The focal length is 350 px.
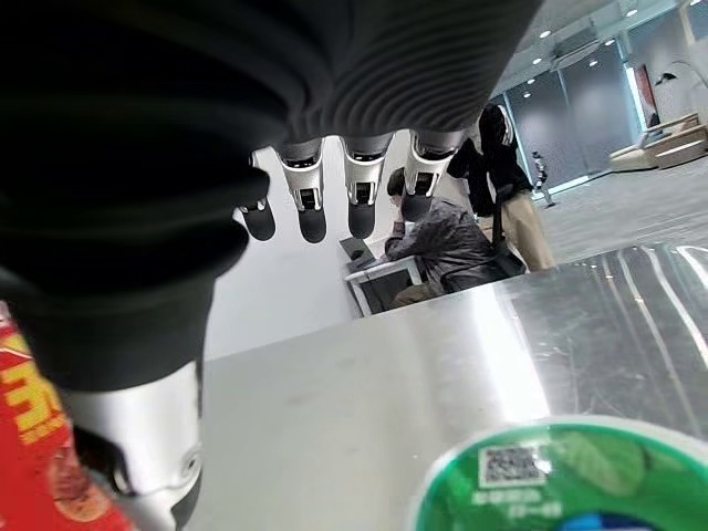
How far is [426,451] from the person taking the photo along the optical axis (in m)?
0.237

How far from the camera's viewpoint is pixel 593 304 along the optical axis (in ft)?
1.142

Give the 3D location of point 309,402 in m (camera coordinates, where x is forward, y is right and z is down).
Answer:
(0.382, -0.028, 0.131)

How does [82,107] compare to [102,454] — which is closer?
[82,107]

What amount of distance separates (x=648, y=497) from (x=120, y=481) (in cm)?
20.7

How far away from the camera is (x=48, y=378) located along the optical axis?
62mm

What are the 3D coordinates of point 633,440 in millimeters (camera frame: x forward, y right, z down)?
(180, 157, 83)

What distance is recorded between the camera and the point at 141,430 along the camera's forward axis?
68 millimetres

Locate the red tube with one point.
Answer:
(33, 443)

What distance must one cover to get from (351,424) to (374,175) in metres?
0.232

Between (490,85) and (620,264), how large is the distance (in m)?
0.463

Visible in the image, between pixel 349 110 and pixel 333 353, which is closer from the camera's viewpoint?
pixel 349 110

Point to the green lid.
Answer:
[565, 482]

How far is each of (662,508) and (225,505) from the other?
264 mm

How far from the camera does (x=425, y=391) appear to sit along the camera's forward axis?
0.313m

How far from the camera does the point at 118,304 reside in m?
0.052

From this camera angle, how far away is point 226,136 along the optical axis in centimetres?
5.1

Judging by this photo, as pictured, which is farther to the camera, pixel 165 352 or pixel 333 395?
pixel 333 395

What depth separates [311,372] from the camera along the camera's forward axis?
465mm
